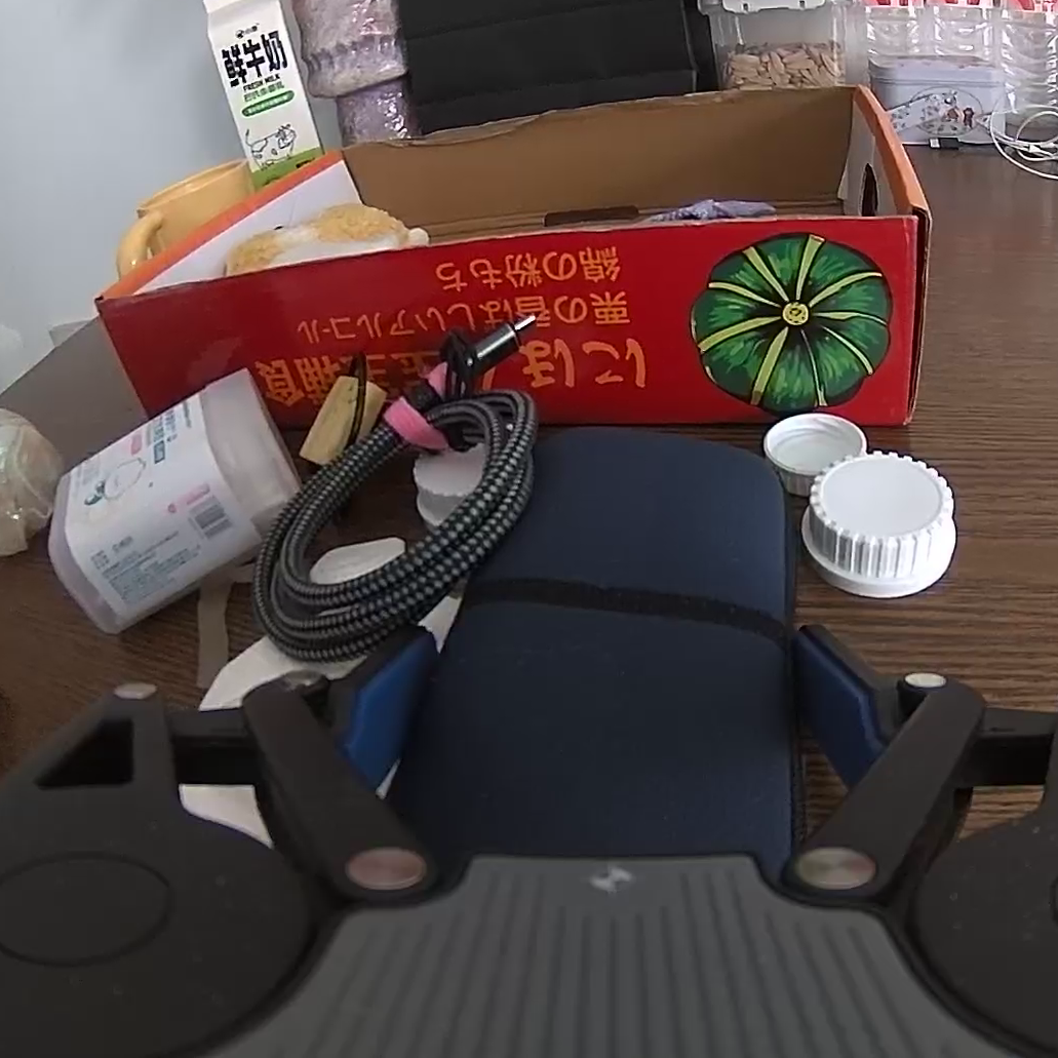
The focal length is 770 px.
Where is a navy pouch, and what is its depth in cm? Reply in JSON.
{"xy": [610, 703], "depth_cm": 11.8}
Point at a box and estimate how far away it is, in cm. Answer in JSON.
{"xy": [792, 310], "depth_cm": 21.3}
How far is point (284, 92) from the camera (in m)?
0.596
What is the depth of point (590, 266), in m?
0.218
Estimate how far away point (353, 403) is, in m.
0.235
